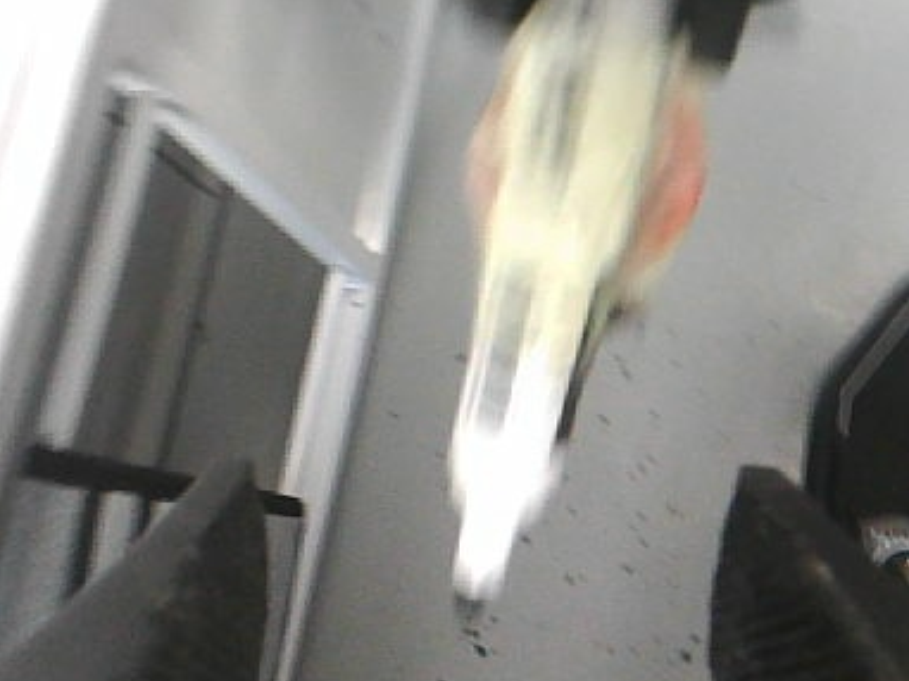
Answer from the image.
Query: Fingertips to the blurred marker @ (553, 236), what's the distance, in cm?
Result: It's 3.2 cm.
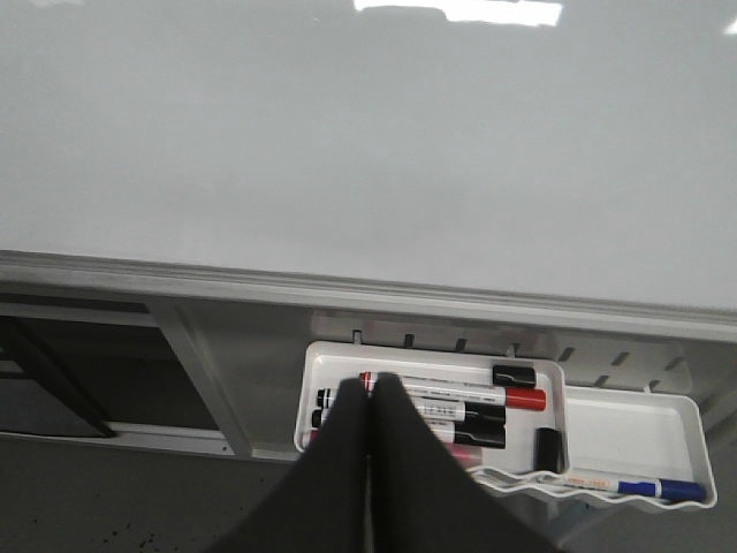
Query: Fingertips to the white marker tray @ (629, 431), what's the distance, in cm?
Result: It's 41.4 cm.
